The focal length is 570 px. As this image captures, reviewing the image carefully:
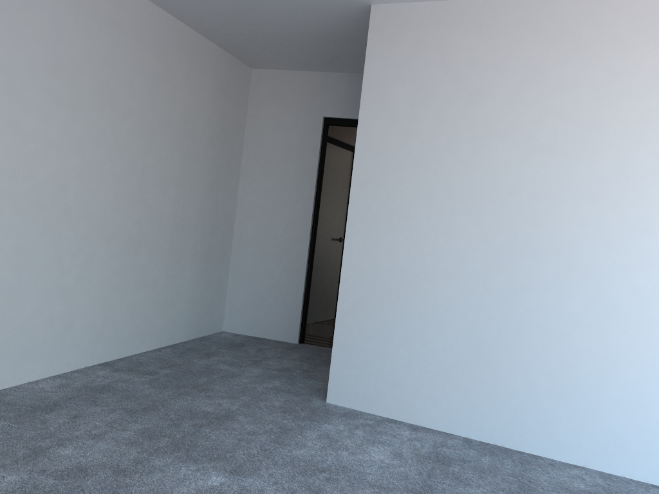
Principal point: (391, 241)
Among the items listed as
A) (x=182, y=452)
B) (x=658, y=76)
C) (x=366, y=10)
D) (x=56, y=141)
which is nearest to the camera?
(x=182, y=452)

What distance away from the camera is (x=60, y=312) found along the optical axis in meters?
3.45

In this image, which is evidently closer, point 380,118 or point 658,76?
point 658,76

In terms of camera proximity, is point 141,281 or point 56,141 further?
point 141,281

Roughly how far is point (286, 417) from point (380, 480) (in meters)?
0.87

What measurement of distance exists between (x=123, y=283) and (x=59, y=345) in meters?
0.62

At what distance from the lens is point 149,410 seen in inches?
120

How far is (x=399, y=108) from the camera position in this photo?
3426 mm

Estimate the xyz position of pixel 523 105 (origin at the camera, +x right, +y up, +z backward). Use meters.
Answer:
(0.73, 0.75, -3.14)

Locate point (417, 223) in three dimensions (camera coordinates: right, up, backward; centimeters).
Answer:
(16, 11, -335)

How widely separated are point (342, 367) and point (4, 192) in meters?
2.10

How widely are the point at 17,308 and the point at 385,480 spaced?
2.25m

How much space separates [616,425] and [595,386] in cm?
21

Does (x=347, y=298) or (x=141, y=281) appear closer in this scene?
(x=347, y=298)

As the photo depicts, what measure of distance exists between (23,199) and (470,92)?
8.39 feet

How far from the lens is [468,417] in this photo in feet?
10.5

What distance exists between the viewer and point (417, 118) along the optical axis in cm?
338

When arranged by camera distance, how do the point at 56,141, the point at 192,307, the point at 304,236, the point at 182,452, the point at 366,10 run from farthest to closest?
the point at 304,236 > the point at 192,307 > the point at 366,10 > the point at 56,141 > the point at 182,452

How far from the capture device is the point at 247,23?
412cm

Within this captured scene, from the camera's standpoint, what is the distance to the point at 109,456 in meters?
2.44

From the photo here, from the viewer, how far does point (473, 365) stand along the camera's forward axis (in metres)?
3.20

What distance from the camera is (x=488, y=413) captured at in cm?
316

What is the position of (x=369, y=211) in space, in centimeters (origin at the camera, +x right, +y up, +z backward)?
(-14, 18, -348)
